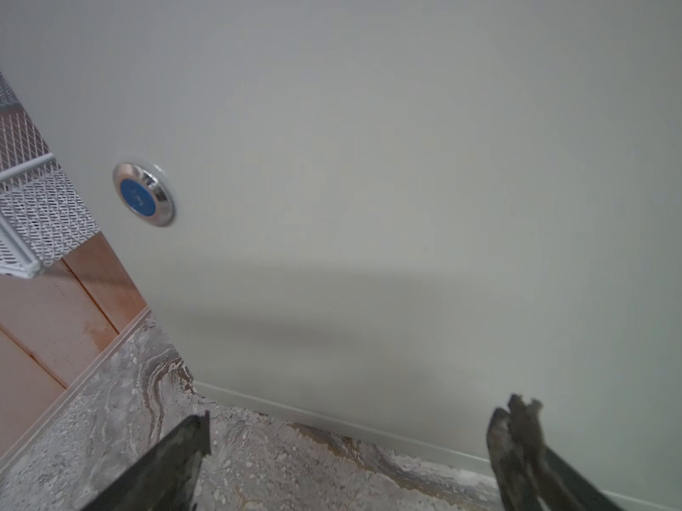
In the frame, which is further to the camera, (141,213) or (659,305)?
(141,213)

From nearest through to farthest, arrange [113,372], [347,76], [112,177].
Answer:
1. [347,76]
2. [112,177]
3. [113,372]

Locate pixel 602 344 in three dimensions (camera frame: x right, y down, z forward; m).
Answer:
(0.097, 0.031, 0.104)

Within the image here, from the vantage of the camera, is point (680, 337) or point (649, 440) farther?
point (649, 440)

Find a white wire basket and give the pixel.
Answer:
[11,211]

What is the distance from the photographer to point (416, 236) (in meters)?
0.100

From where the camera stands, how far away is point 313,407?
200mm

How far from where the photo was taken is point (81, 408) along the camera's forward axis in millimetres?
235

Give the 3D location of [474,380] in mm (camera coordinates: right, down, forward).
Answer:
(64, 57, 136)

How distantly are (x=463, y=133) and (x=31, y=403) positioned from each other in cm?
40.4

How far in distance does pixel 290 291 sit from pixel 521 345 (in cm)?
10.1

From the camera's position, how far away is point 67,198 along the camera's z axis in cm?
16.2

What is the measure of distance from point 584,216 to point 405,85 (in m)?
0.062

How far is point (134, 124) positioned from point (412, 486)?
0.769 ft

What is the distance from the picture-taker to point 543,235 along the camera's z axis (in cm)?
8.8

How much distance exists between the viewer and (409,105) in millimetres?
78

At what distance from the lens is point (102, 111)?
10.7cm

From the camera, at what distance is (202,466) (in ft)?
0.650
